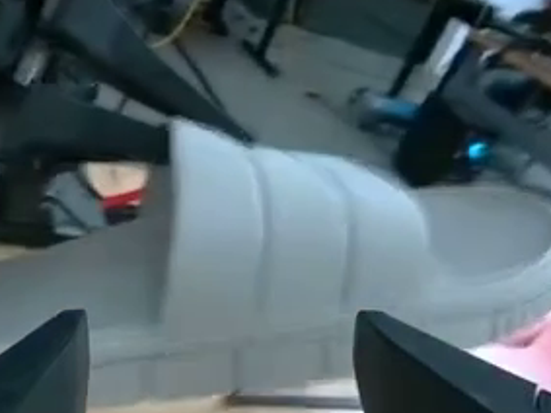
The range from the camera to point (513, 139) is 3.43 meters.
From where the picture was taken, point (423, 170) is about 3.65 meters away.
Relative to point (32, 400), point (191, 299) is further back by 0.10 meters.
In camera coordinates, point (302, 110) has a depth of 4.03 meters.
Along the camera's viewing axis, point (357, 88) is 4.70 meters out.
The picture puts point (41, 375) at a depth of 0.07 meters.
